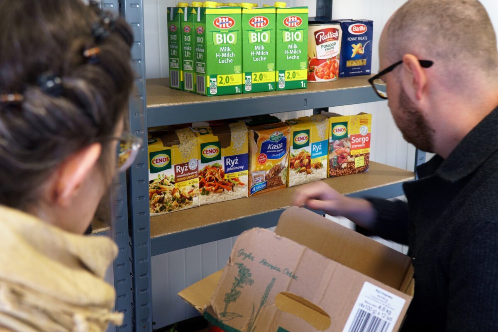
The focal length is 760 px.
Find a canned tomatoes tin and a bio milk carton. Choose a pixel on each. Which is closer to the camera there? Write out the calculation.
Canned tomatoes tin: pixel (323, 51), depth ≈ 186.6 cm
Bio milk carton: pixel (218, 50), depth ≈ 162.9 cm
Depths: 162.9 < 186.6
Closer: bio milk carton
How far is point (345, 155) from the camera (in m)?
2.024
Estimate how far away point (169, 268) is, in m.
2.217
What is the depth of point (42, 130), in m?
0.937
